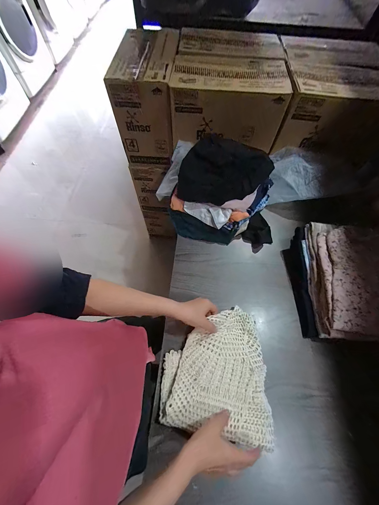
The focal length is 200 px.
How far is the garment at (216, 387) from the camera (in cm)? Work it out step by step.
Opposite edges: (237, 306), (237, 444)
Actual size ≈ 35.0 cm
Size in pixels = 444 - 306 = 138 px
Distance = focal length · actual size / size in pixels = 200 · 35.0 / 138 = 50.7 cm
